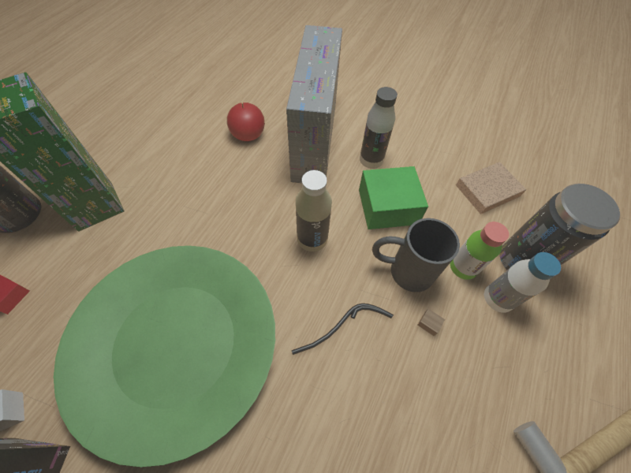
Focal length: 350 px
The camera depth at the spot at pixel (196, 326) is 47 cm.
Measured from the camera, the box at (490, 188) is 58 cm away.
The bottle at (479, 251) lies at roughly 45 cm from the camera.
